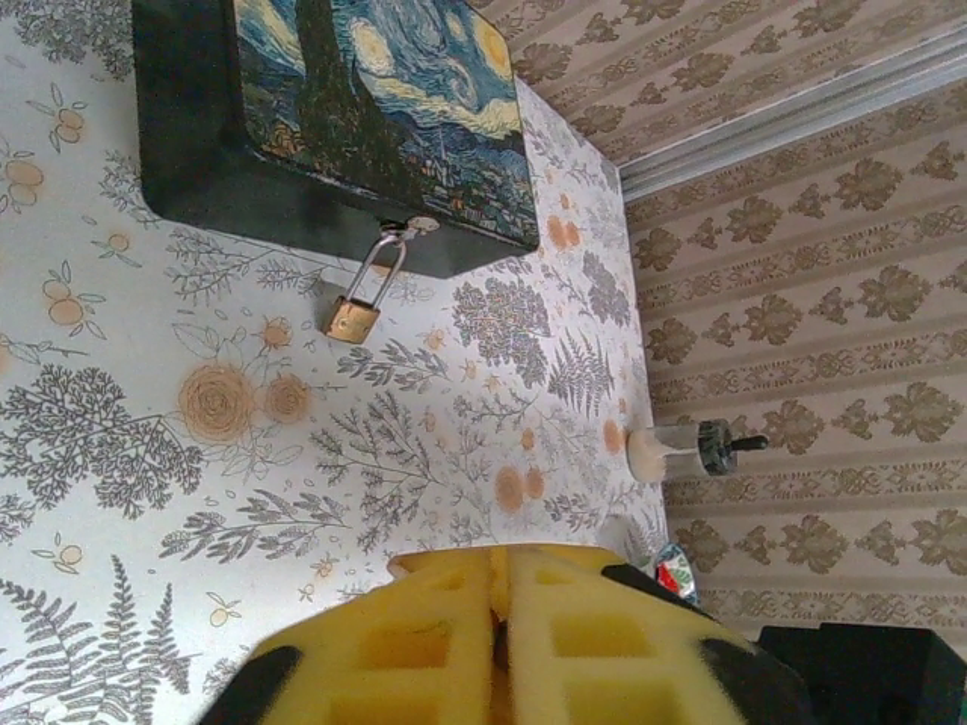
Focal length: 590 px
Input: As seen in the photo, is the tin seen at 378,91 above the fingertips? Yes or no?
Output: yes
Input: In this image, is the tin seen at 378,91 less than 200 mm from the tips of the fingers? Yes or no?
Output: no
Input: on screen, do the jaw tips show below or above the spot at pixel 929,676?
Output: above
